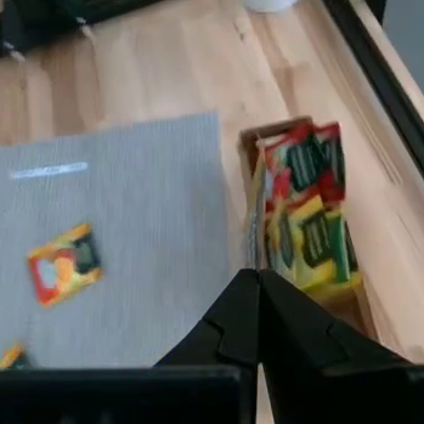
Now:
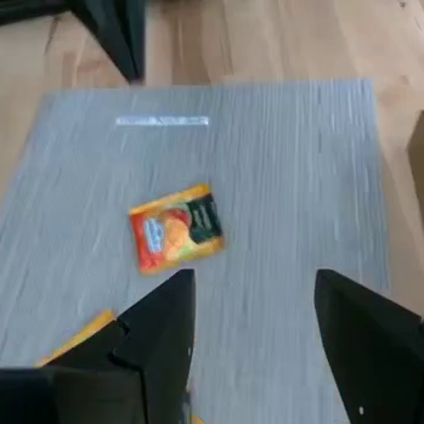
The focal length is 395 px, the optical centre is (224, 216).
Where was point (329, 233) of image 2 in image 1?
[184, 251]
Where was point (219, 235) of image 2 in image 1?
[98, 265]
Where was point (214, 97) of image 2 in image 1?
[89, 144]
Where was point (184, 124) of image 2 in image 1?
[67, 171]
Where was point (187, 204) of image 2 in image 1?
[73, 243]
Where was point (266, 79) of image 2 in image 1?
[131, 121]
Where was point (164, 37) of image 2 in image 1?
[44, 90]
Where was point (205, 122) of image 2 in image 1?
[84, 167]
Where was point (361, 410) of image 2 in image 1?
on the gripper
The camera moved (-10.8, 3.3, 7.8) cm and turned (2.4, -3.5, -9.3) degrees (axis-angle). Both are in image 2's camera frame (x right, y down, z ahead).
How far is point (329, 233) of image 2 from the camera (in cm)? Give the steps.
In image 1: (184, 251)
Lens distortion: small
Without the rotation = (184, 251) rotated by (-2.4, 3.5, 9.3) degrees = (202, 262)
Parallax in x = 202 - 329 = -127 px
Pixels from centre = 202 - 224 = -22 px
Depth = (focal length · move right - pixels from centre · move ahead) / parallax = (395 · (-10.8) - (-22) · 7.8) / (-127) = (-4266 - (-171.6)) / (-127) = -4094.4 / (-127) = 32.2 cm
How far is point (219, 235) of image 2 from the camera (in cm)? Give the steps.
In image 1: (98, 265)
Lens distortion: small
Without the rotation = (98, 265) rotated by (-2.4, 3.5, 9.3) degrees = (116, 262)
Parallax in x = 116 - 219 = -103 px
Pixels from centre = 116 - 224 = -108 px
Depth = (focal length · move right - pixels from centre · move ahead) / parallax = (395 · (-10.8) - (-108) · 7.8) / (-103) = (-4266 - (-842.4)) / (-103) = -3423.6 / (-103) = 33.2 cm
